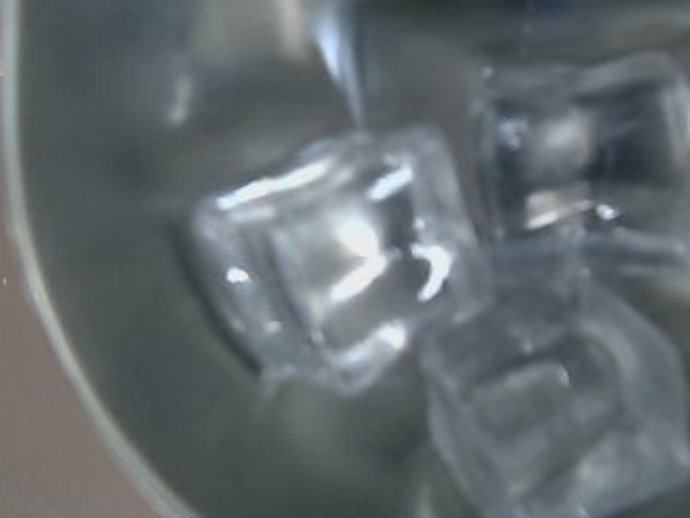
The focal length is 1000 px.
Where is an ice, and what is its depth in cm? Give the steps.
Position in the image: (339, 255)
Endpoints: (227, 323), (462, 205)
Apparent size = sqrt((462 - 227)^2 + (323 - 205)^2) = 263 px
Real size ≈ 3.9 cm
Distance = focal length * real size / apparent size = 1000 * 3.9 / 263 = 14.8 cm
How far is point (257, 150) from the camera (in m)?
0.154
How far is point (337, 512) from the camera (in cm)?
12.3
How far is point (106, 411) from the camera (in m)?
0.132
